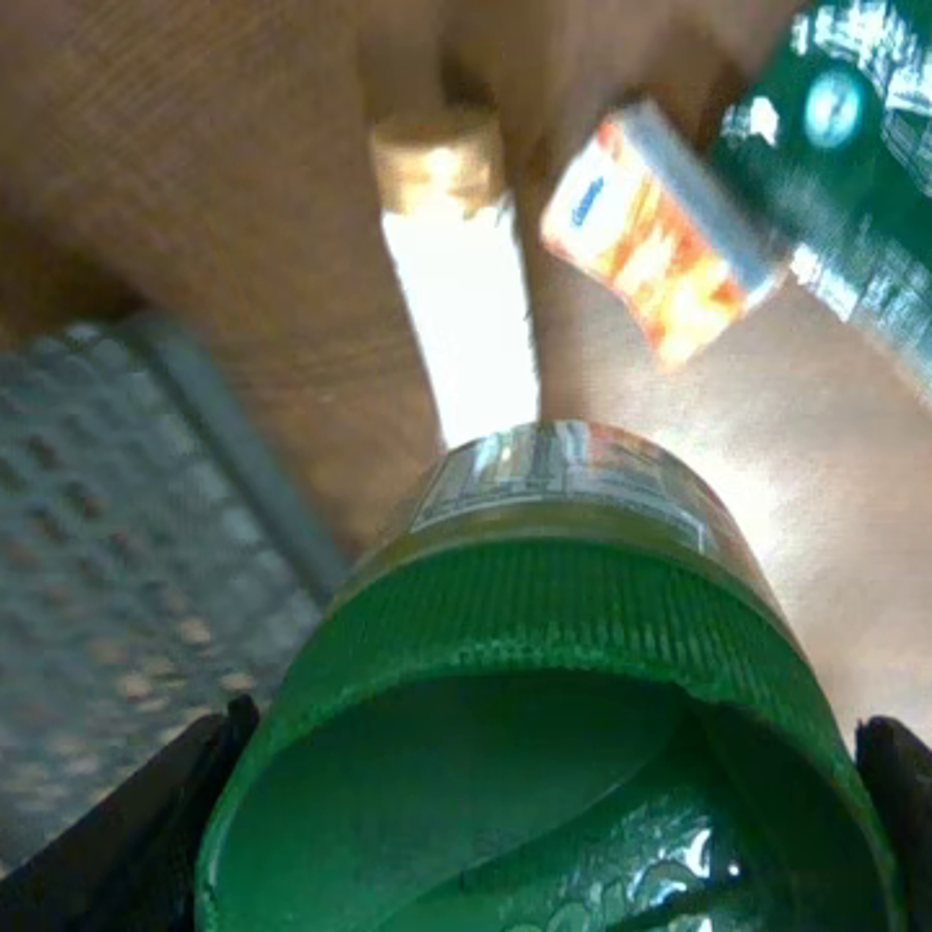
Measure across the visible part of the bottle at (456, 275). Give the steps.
Physical size ~ 4.6 cm
Edges: (402, 284), (520, 266)
Size in pixels = sqrt((520 - 402)**2 + (284 - 266)**2) = 119 px
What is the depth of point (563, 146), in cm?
30.4
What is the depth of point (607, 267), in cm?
28.8
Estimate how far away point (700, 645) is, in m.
0.077
